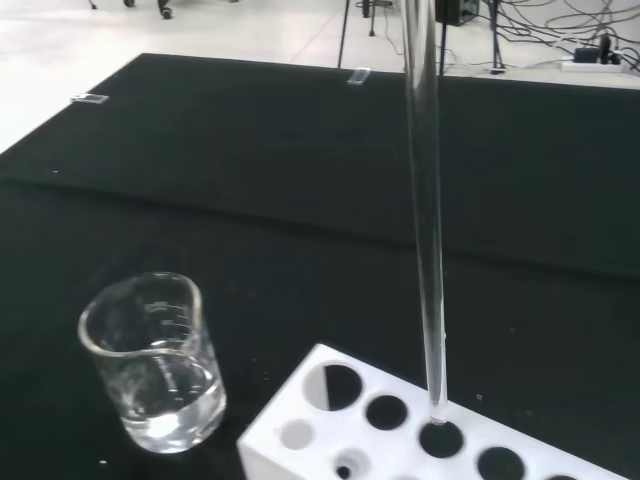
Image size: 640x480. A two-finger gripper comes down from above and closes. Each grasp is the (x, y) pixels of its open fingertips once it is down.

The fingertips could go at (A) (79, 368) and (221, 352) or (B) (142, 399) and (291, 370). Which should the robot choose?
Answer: A

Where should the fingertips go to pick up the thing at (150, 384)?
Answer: [[76, 374], [222, 316]]

